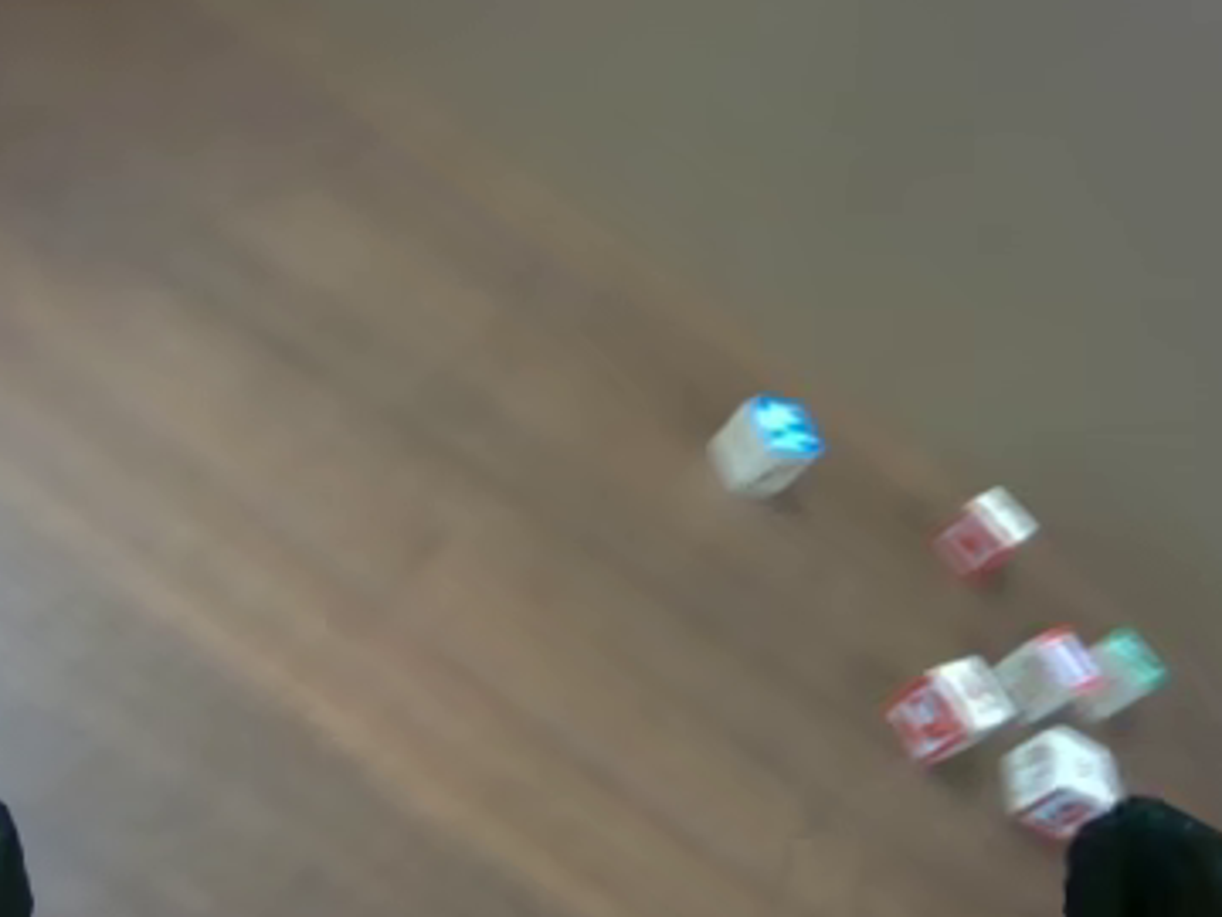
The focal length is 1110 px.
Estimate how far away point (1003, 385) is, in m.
0.60
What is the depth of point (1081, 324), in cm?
56.9
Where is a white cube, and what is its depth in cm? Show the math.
Pixel: (1060, 786)
Edge pixels: (1009, 813), (1105, 749)
Size in pixels = √((1105 − 1009)² + (813 − 749)²) = 115 px
Actual size ≈ 4.9 cm
Depth = focal length × actual size / size in pixels = 1110 × 4.9 / 115 = 47.3 cm
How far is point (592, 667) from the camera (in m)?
0.39
